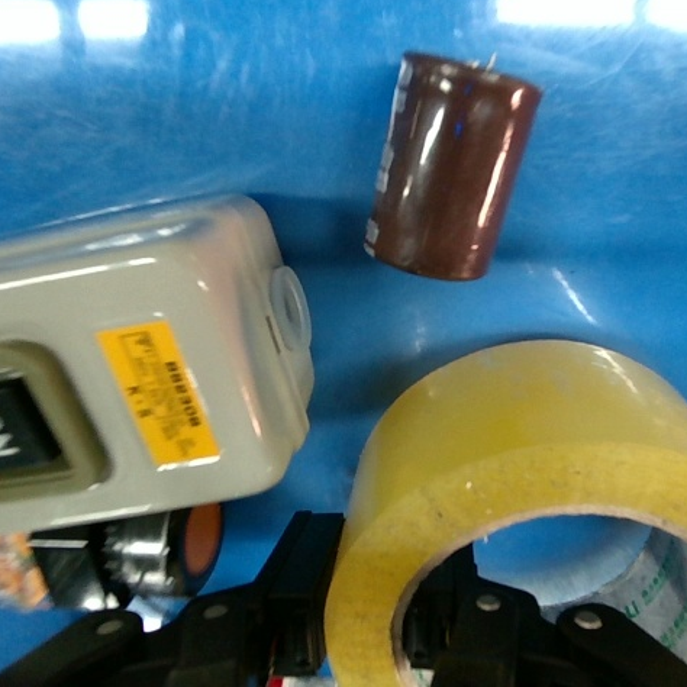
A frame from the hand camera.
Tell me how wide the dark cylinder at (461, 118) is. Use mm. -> 28 millimetres
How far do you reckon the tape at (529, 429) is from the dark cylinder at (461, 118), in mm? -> 64 millimetres
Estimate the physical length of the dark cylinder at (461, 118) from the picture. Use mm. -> 43 millimetres
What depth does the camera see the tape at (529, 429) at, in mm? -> 115 millimetres
